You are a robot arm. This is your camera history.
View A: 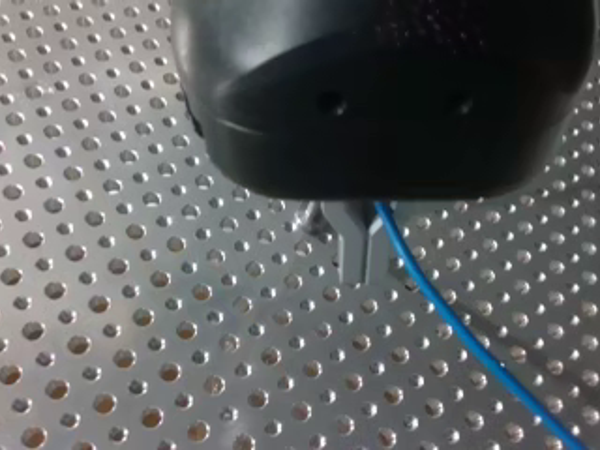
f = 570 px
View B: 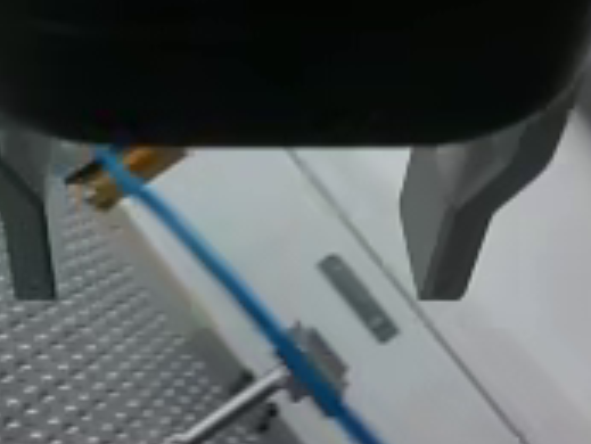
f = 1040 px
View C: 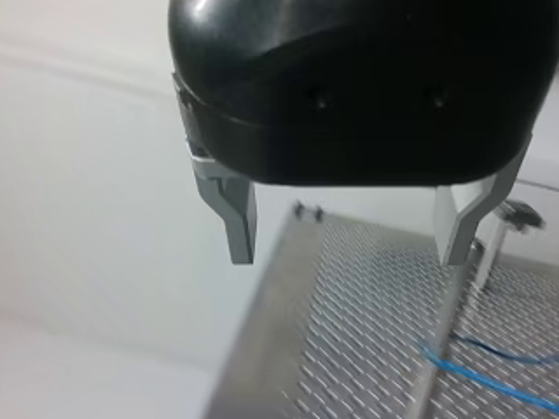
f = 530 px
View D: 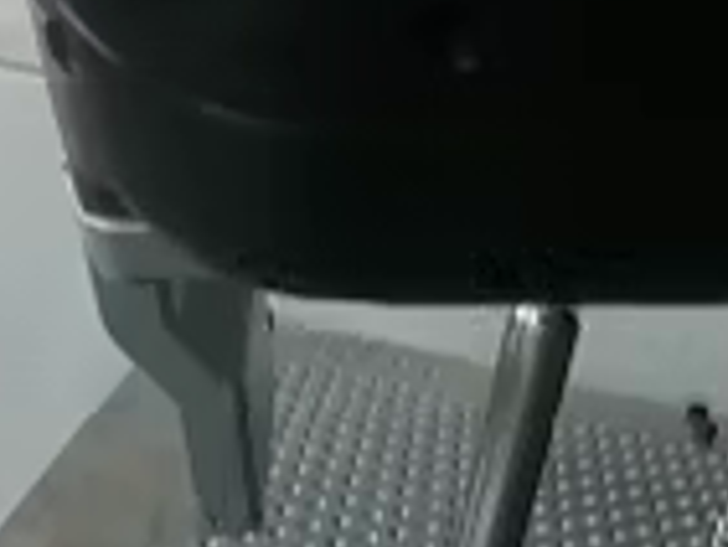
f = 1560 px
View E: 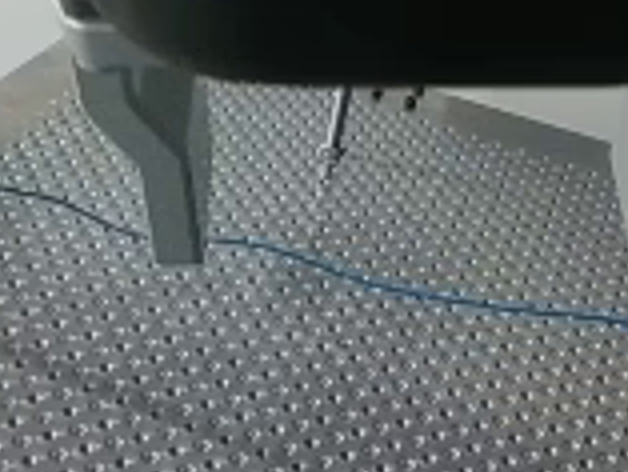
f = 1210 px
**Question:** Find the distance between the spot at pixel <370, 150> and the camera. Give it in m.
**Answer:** 0.93m, roughly.

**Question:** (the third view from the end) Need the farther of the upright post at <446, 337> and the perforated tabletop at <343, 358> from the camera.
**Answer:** The perforated tabletop is more distant.

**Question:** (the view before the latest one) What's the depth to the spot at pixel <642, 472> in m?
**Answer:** Depth: 0.65m.

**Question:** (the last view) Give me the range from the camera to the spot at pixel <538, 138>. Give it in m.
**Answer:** The camera is 1.00m from the spot at pixel <538, 138>.

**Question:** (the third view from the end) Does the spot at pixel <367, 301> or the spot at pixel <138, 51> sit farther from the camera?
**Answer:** The spot at pixel <138, 51>, it's more distant.

